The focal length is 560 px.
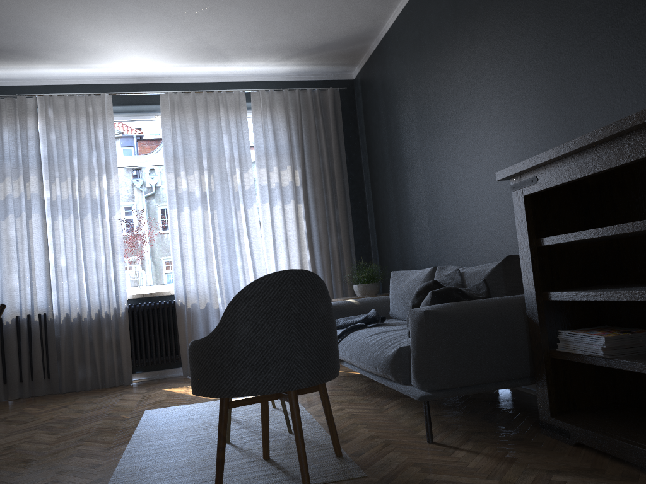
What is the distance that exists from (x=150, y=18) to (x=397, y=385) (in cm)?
352

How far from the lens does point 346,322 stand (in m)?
4.02

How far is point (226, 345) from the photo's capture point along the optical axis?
2096mm

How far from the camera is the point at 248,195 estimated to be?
554 centimetres

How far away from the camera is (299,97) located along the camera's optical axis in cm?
574

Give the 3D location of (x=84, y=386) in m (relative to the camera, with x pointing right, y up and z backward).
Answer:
(-2.18, -1.25, -5.13)

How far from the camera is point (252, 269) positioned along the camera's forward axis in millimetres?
5520

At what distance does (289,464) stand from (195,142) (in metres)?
3.90

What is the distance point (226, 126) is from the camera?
5573 millimetres

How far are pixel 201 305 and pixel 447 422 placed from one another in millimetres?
3152

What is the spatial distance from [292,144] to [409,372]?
11.5ft

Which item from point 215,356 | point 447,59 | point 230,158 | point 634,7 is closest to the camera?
point 215,356

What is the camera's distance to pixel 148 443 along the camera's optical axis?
9.65 feet

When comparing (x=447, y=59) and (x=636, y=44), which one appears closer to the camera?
(x=636, y=44)

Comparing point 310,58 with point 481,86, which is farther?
point 310,58

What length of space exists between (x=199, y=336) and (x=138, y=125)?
2286 millimetres

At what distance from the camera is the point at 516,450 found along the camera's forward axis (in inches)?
88.4

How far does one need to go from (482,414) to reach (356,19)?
11.5 feet

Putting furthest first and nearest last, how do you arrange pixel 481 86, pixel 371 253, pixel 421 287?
pixel 371 253 → pixel 481 86 → pixel 421 287

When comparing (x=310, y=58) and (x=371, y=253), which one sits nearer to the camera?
(x=310, y=58)

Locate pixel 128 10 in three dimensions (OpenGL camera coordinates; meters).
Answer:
(-1.50, 1.86, -4.32)

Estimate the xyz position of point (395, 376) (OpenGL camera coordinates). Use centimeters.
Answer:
(35, -61, -272)

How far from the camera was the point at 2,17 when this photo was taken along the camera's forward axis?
423 centimetres
